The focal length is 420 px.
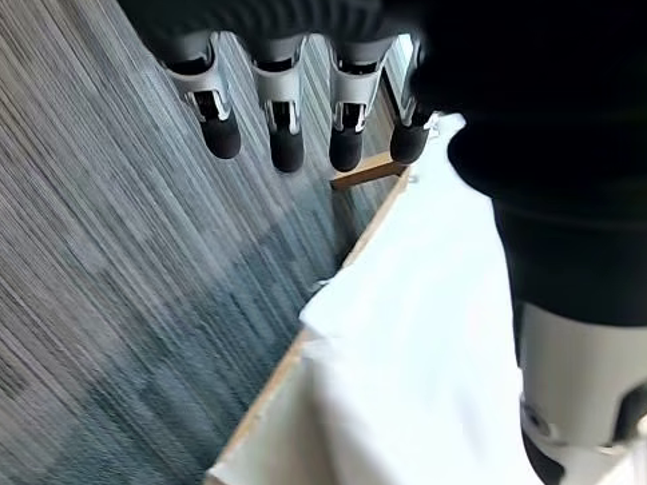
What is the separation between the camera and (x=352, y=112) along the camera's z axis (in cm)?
16.5

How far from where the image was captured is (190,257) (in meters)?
0.785

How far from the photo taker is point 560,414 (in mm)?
76

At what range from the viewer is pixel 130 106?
0.720 meters

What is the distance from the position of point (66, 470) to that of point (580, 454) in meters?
0.721

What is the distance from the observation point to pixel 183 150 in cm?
79.3

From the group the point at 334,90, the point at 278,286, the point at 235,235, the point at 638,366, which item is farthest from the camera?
the point at 278,286

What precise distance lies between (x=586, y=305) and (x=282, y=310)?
91.9 cm

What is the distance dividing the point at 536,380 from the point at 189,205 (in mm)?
776

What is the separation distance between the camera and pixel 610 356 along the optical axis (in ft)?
0.210

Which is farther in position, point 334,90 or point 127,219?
point 127,219

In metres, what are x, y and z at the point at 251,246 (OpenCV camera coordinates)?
(-0.152, 0.009, 0.901)

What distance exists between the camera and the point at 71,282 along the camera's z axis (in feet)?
2.069

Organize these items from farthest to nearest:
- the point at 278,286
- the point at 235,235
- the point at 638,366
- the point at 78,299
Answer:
the point at 278,286 → the point at 235,235 → the point at 78,299 → the point at 638,366

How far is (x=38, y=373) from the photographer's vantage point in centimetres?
58.7

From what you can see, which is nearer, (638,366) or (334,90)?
(638,366)

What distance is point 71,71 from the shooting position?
656 mm

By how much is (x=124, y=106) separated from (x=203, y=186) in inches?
7.28

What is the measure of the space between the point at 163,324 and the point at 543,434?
0.734 m

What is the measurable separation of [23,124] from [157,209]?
214 mm

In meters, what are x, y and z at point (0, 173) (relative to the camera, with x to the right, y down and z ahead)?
(-0.427, -0.092, 0.581)

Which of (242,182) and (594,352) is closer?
(594,352)

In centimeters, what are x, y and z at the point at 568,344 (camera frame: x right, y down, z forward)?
(4.1, 1.7, 6.7)
